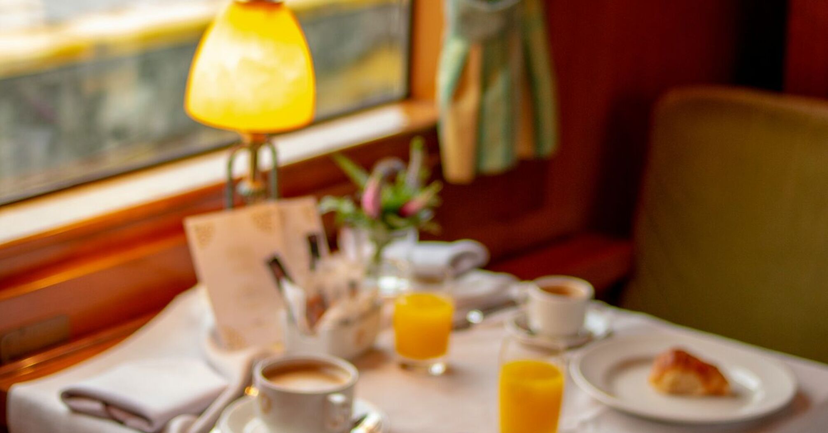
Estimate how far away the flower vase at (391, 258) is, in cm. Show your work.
Edge pixels: (338, 240), (417, 240)
Actual span: about 9.1 cm
Apparent span = 417 - 338 = 79 px
Focal length: about 1860 px
Depth = focal length * actual span / apparent span = 1860 * 9.1 / 79 = 214.3 cm
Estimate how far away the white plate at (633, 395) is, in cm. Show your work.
Edge pixels: (570, 376), (796, 376)
Actual span: about 23.3 cm
Apparent span = 796 - 570 = 226 px
Depth = focal length * actual span / apparent span = 1860 * 23.3 / 226 = 191.8 cm
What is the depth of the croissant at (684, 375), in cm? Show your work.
Edge pixels: (652, 364), (730, 391)
Actual span: about 8.4 cm
Apparent span = sqrt((730 - 652)^2 + (391 - 364)^2) = 83 px
Depth = focal length * actual span / apparent span = 1860 * 8.4 / 83 = 188.2 cm
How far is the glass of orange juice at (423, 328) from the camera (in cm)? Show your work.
Edge pixels: (428, 291), (428, 373)
Actual span: about 8.6 cm
Apparent span = 373 - 291 = 82 px
Depth = focal length * actual span / apparent span = 1860 * 8.6 / 82 = 195.1 cm
